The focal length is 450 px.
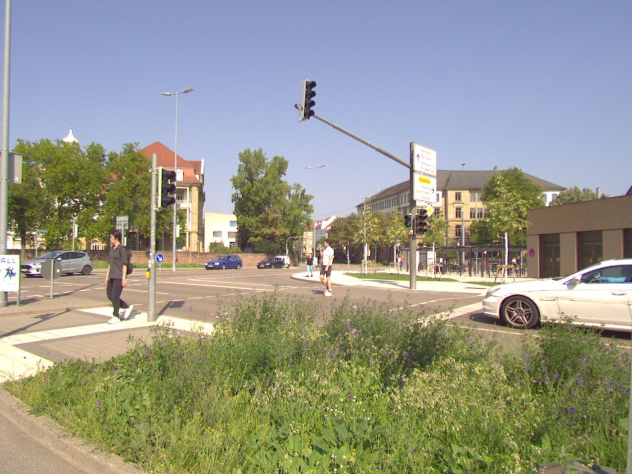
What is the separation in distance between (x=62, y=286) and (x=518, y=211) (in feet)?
70.8

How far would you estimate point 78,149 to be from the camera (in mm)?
68566

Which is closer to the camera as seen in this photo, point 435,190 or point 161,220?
point 435,190

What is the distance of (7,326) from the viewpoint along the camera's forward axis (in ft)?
27.2

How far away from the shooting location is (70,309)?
1065 cm

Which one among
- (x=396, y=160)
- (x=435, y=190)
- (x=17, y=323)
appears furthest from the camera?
(x=435, y=190)

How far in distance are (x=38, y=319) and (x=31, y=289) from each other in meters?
9.50

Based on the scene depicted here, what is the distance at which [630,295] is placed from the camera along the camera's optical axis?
8.09 meters

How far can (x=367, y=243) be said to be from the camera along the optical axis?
35944 millimetres

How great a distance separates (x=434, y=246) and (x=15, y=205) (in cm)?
4515

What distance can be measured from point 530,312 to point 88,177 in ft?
227

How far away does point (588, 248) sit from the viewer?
2749 cm

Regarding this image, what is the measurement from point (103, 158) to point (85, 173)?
5.07 meters

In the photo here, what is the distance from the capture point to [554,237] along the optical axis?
30.1 m

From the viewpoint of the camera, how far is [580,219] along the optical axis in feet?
91.1

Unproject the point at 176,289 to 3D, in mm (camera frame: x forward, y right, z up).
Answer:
(17280, -5509, -2013)

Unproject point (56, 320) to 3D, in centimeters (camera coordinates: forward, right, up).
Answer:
(908, -550, -172)

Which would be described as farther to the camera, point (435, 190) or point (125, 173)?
point (125, 173)

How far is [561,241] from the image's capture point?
95.3 feet

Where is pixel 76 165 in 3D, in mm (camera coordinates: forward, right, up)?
(63440, -35320, 10287)

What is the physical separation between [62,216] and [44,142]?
12.6 m

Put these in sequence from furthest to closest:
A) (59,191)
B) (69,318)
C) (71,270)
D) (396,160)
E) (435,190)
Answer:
(59,191), (71,270), (435,190), (396,160), (69,318)
